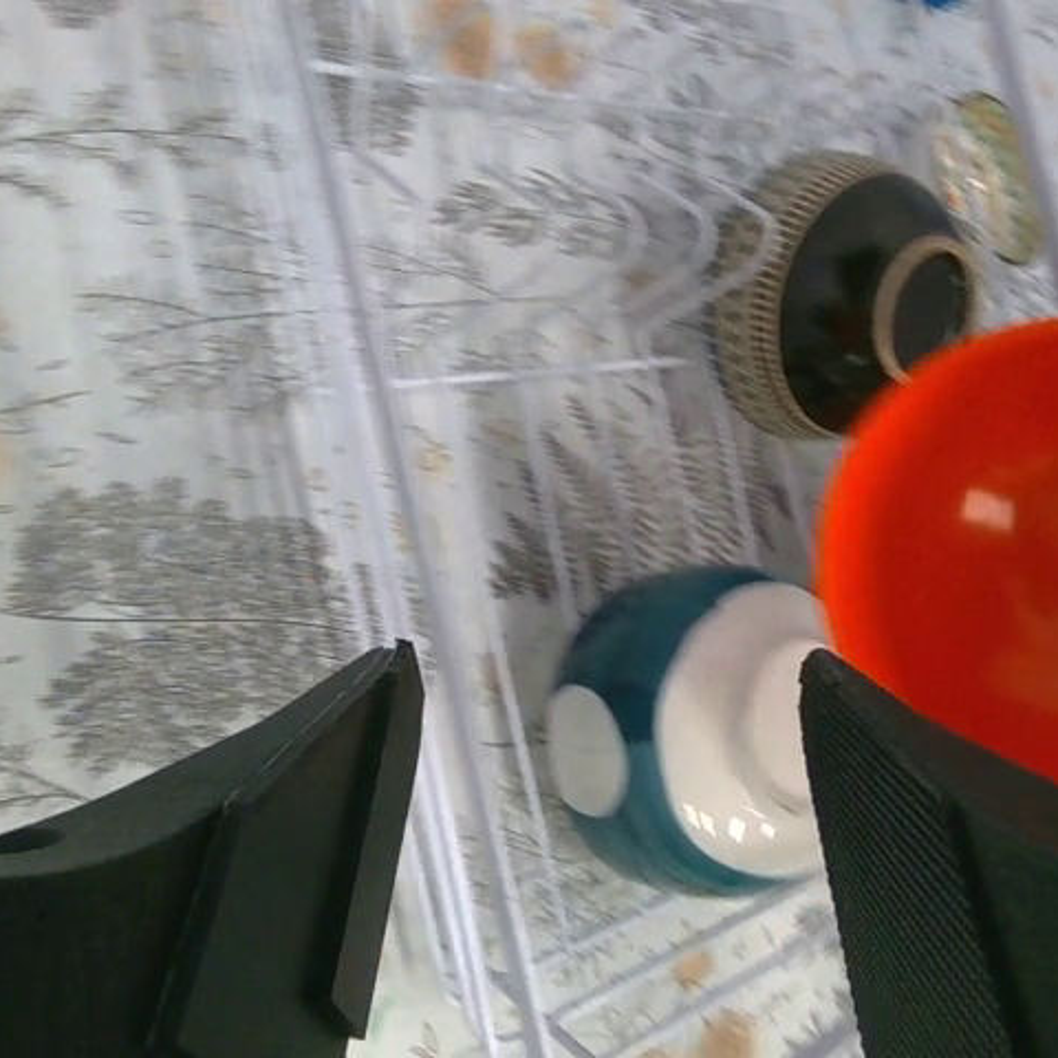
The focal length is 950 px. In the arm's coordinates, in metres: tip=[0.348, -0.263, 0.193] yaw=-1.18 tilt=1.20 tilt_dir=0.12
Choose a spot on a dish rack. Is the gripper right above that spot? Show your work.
Dish rack: at (545, 137)
Going straight down, the gripper lands at: (284, 713)
Gap right in the picture ≈ 0.083 m
Gap up in the picture ≈ 0.236 m
Picture right, in the arm's axes = (cos(yaw), sin(yaw)) = (cos(-1.18), sin(-1.18)) = (0.381, -0.925)
Picture up, in the arm's axes = (-sin(yaw), cos(yaw)) = (0.925, 0.381)
Move = gap right * picture right + gap up * picture up = 0.083 * (0.381, -0.925) + 0.236 * (0.925, 0.381) = (0.250, 0.013) m
New position = tip + move = (0.348, -0.263) + (0.250, 0.013) = (0.598, -0.250) m
Length of the move = sqrt(0.250^2 + 0.013^2) = 0.250 m
Lined up (within 0.02 m)? 0.250 >= 0.02, so no
